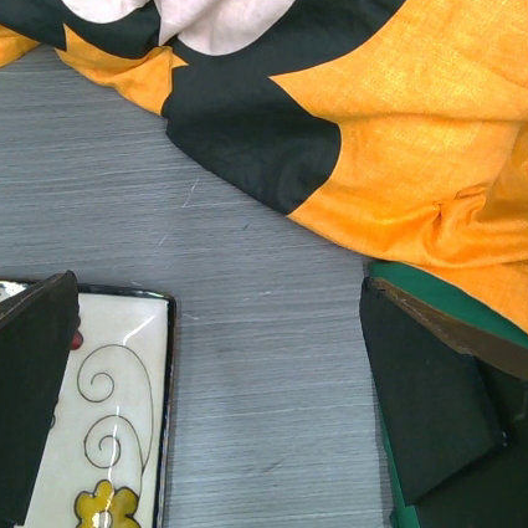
Seen from the wrist camera, the square flowered plate at (101,478) is offset from the fingertips by 7.9 cm to the left.
